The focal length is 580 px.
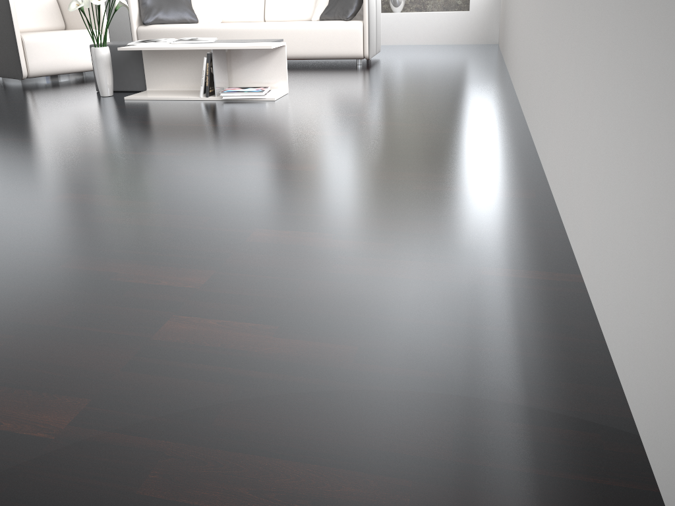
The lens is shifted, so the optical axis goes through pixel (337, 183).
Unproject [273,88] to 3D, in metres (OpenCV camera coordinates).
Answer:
(-0.40, -0.60, 3.68)

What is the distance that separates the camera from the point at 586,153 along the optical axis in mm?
1204

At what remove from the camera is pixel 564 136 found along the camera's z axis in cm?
150

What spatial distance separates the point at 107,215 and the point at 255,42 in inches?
89.4

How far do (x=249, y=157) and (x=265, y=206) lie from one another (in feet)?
1.84

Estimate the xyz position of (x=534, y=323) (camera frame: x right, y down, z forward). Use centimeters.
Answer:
(35, 25, 102)

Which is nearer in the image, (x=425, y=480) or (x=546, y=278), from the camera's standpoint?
(x=425, y=480)

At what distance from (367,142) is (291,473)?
173 cm

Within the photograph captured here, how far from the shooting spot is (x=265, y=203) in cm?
167

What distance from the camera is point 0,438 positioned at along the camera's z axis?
2.56 ft

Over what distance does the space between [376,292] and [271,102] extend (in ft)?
7.74

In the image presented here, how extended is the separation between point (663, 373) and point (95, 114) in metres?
3.02

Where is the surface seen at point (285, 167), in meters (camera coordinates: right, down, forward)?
(-0.18, -0.05, 2.02)

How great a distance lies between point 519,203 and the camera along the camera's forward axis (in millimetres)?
1613

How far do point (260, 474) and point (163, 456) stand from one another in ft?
0.44

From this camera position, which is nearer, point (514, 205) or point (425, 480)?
point (425, 480)

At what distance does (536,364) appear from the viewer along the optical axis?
0.91 meters

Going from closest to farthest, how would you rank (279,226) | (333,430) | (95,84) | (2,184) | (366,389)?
(333,430) < (366,389) < (279,226) < (2,184) < (95,84)

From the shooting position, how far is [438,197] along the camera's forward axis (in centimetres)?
167

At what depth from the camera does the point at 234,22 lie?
5.33 metres

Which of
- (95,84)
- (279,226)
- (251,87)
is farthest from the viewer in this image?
(95,84)

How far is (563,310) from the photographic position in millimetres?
1059

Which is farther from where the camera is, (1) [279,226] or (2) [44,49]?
(2) [44,49]
